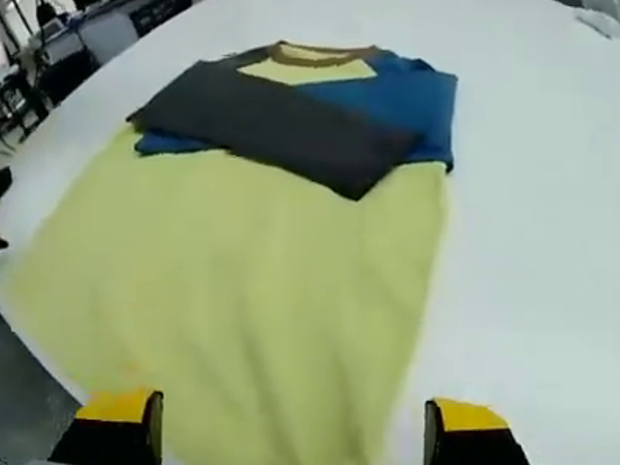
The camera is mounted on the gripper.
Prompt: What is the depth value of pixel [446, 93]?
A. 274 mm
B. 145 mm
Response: A

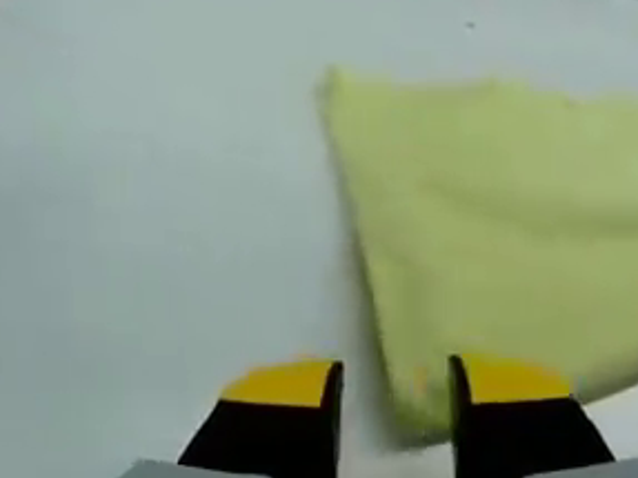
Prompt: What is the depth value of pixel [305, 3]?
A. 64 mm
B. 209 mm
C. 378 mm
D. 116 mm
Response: C

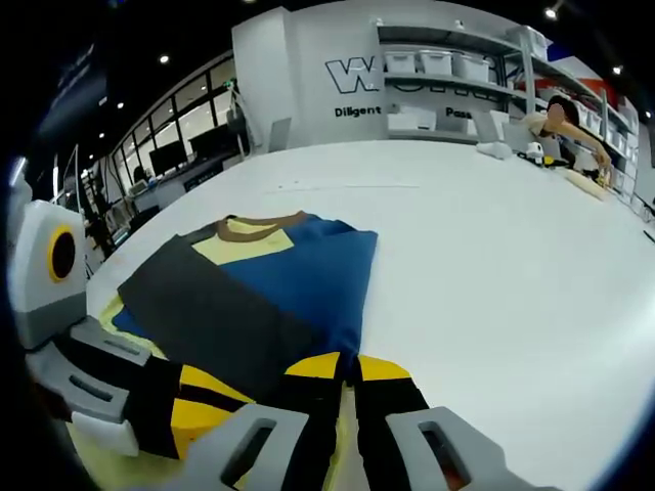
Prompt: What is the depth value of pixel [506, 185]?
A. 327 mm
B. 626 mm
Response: A

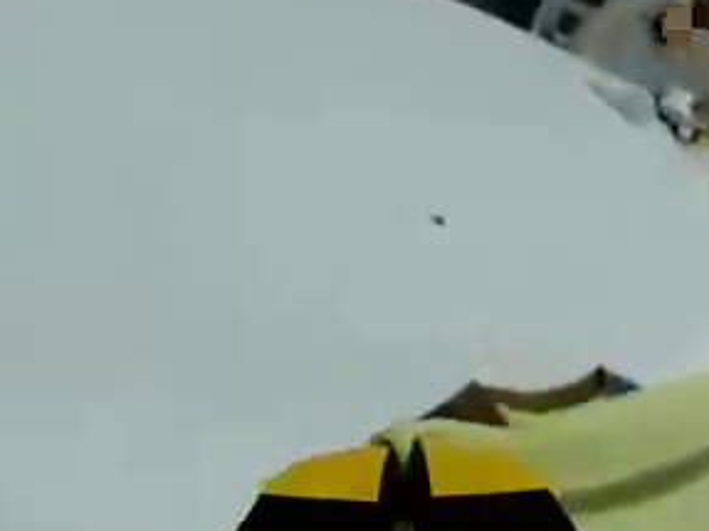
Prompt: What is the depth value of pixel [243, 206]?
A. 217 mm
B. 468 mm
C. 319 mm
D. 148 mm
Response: C

